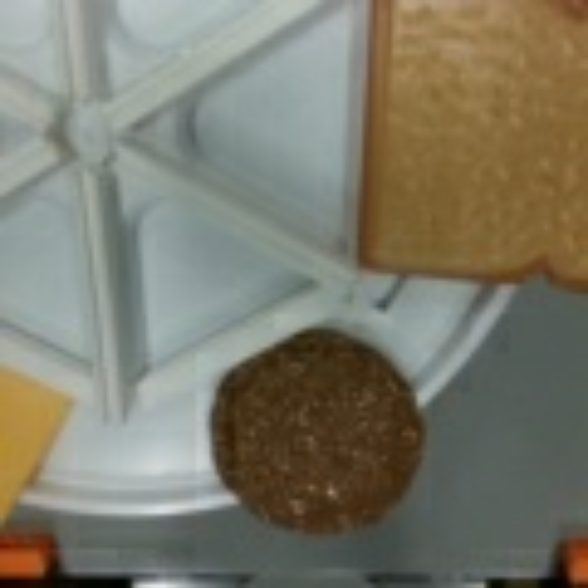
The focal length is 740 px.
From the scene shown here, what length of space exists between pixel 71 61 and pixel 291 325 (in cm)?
9.8

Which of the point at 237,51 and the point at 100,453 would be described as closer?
the point at 237,51

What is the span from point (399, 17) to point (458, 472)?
0.236 m

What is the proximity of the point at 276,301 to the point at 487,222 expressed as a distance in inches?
2.81

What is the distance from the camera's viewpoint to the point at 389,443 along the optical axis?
9.83 inches

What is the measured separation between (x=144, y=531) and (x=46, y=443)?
5.64 inches

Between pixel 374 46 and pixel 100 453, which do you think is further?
pixel 100 453

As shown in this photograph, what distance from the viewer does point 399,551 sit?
0.384m

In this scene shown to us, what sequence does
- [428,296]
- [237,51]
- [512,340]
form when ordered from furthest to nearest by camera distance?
1. [512,340]
2. [428,296]
3. [237,51]

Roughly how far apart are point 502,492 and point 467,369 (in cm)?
6.9

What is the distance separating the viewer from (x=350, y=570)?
15.40 inches

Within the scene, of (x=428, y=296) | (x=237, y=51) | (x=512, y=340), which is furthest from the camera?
(x=512, y=340)

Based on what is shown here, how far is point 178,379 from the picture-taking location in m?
0.245

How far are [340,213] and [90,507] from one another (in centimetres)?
13.7

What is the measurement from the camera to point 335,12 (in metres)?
0.205

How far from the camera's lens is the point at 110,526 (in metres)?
0.382

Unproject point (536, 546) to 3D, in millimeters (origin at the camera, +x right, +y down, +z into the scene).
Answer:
(111, 117, 382)

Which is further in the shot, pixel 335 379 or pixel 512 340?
pixel 512 340

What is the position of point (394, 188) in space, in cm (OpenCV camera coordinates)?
(2.2, -3.7, 21.4)

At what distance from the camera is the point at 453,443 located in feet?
1.189

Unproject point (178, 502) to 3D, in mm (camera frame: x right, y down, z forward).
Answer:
(-50, 66, 266)

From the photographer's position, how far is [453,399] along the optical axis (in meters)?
0.355

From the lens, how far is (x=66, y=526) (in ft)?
1.254
